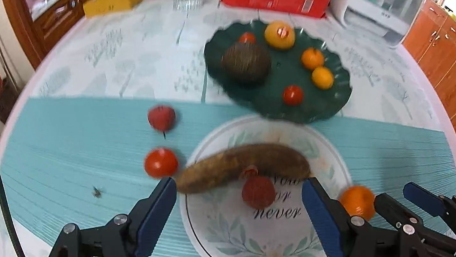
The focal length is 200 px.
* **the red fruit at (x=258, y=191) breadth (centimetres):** 3.4
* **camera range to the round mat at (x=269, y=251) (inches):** 6.7
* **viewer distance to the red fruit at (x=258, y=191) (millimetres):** 179
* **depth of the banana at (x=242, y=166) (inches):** 7.3
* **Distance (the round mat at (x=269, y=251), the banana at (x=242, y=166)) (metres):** 0.094
